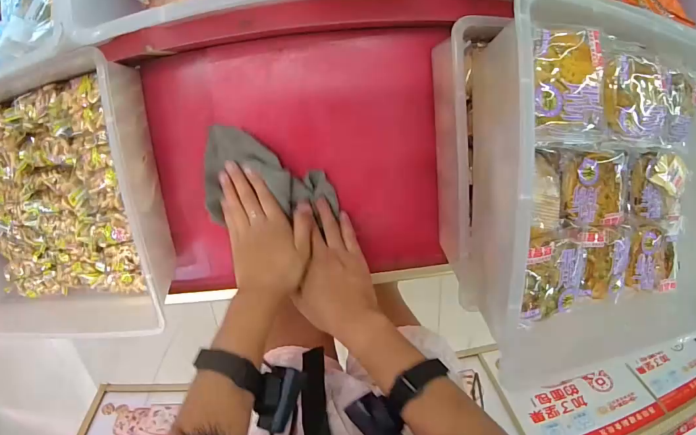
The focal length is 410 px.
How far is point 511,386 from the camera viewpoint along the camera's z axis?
1244 millimetres

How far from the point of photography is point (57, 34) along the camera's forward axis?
0.198 metres

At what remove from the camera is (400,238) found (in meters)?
0.516

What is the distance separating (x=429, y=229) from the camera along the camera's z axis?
1.675ft

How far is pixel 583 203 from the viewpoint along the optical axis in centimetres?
34.0

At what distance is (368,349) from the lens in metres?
0.382

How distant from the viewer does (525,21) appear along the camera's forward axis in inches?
9.09

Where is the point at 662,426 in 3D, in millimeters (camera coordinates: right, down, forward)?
(1032, 661, 884)

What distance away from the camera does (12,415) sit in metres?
1.430

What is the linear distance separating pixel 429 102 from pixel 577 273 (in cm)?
25.6

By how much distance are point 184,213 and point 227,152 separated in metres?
0.102

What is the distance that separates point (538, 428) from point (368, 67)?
1170 mm

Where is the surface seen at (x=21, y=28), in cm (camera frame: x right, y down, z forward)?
(-26.6, -16.0, 22.5)

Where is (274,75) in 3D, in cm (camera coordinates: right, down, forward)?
(-8.3, -16.2, 43.6)

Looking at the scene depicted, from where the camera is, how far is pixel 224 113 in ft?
1.470

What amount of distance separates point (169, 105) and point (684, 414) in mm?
1628
